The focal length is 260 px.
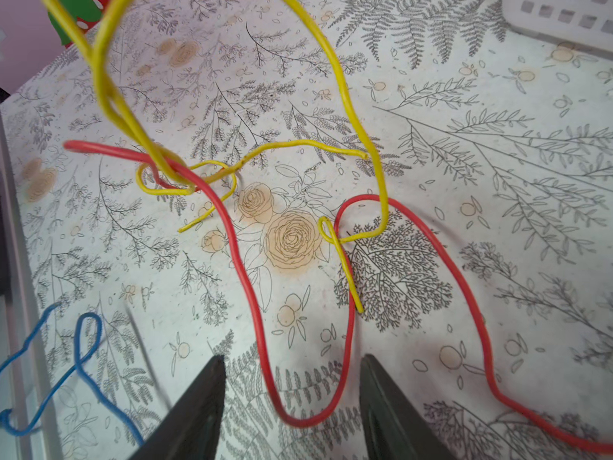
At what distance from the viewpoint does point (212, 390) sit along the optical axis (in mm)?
79

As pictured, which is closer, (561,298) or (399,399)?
(399,399)

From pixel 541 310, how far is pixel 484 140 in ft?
0.300

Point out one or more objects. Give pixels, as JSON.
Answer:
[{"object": "red cable", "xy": [247, 279]}, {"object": "separate blue cable", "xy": [64, 378]}]

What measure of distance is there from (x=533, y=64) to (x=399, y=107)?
0.082 metres

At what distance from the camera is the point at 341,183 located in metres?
0.170

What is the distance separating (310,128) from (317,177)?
42 millimetres

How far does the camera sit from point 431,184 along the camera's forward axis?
0.511ft

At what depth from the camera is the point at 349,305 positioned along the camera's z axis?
14.1 cm

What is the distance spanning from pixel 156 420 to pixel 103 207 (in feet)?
0.560

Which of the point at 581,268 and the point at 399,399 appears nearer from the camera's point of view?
the point at 399,399

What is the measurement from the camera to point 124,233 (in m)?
0.200

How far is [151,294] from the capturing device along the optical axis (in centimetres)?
17.3

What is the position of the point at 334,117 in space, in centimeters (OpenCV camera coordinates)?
(2.1, -7.9, 19.3)

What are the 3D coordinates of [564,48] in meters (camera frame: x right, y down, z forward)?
(0.162, -0.107, 0.169)

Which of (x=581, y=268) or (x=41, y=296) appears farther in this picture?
(x=41, y=296)

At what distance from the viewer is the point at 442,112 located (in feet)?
0.566

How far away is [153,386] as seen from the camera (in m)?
0.149
